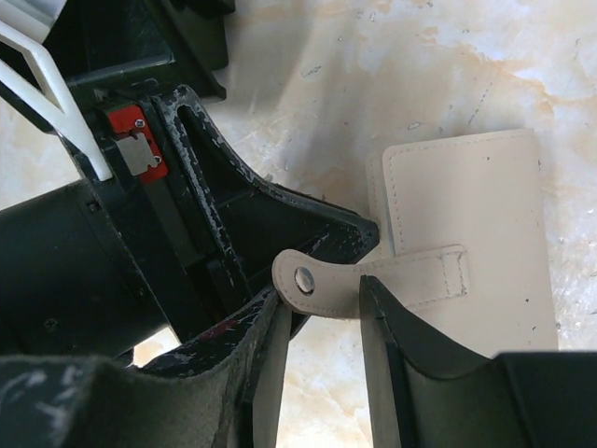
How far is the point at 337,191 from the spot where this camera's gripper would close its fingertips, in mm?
78

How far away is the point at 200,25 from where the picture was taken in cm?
20.8

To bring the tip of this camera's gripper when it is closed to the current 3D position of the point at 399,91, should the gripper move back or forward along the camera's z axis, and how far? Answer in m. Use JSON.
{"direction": "forward", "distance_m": 0.050}

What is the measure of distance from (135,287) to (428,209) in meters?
0.103

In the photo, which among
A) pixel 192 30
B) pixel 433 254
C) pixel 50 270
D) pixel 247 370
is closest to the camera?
pixel 247 370

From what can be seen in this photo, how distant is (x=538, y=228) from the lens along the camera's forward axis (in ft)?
0.515

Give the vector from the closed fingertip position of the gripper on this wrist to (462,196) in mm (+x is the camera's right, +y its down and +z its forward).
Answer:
(53, -32, 2)

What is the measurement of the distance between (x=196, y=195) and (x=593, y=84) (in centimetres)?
17.5

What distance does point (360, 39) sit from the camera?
204mm

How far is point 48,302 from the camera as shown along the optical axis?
112mm

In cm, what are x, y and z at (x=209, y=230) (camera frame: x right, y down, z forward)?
(-2.6, 0.2, 12.2)

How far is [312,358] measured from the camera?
0.229 meters

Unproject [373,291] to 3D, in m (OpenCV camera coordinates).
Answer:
(0.023, 0.021, 0.121)

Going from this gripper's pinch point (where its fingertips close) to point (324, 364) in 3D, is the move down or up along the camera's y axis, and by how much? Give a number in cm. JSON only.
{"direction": "down", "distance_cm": 5.8}

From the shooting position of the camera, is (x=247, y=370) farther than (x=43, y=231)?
No

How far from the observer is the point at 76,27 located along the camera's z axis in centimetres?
25.4

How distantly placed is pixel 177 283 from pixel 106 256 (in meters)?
0.021

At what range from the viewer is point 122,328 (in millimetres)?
124

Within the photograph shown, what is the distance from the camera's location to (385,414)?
87mm

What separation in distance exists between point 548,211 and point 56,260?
0.630ft

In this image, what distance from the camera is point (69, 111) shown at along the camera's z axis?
0.096 m

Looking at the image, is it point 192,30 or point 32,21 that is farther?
point 192,30

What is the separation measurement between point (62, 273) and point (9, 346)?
2.2 centimetres

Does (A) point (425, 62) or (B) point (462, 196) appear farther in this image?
(A) point (425, 62)

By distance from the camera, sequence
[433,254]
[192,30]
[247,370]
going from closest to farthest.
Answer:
[247,370] → [433,254] → [192,30]

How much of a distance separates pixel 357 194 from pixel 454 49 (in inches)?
3.33

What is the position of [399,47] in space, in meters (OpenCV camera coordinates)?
(0.051, -0.088, 0.197)
